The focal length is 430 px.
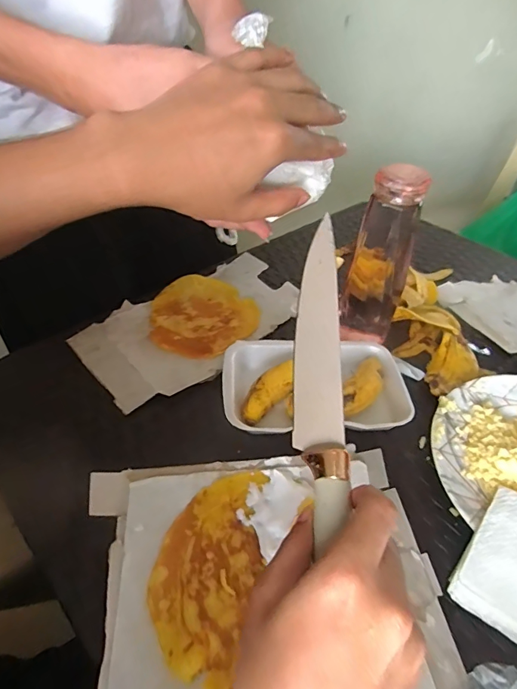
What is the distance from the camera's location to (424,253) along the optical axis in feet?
2.18

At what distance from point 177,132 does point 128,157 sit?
0.03 m

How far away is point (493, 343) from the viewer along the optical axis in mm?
523

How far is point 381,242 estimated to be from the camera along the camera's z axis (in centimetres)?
43.7

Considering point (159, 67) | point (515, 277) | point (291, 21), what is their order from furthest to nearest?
point (291, 21) > point (515, 277) > point (159, 67)

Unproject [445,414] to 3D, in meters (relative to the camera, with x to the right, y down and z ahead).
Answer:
(0.178, 0.067, 0.413)

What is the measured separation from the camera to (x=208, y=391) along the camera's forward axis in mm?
437

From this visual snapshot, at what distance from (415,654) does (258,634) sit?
0.07 m

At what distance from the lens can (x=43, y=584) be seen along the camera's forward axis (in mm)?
621

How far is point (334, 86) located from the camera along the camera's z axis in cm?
130.2

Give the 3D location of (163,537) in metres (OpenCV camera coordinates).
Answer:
(-0.072, 0.146, 0.328)

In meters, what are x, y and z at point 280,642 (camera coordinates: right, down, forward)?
(0.009, 0.125, 0.182)

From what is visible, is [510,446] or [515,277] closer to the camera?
[510,446]

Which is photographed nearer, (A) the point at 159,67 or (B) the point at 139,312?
(A) the point at 159,67

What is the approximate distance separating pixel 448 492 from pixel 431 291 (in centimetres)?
30.3

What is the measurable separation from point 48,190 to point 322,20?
118.0cm

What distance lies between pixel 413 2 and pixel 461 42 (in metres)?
0.23

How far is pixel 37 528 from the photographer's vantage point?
1.108ft

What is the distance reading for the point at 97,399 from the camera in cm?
43.1

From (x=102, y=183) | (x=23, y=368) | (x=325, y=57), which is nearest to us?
(x=102, y=183)

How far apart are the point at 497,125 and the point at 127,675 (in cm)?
183.6

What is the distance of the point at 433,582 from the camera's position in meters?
0.32

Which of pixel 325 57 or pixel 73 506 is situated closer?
pixel 73 506
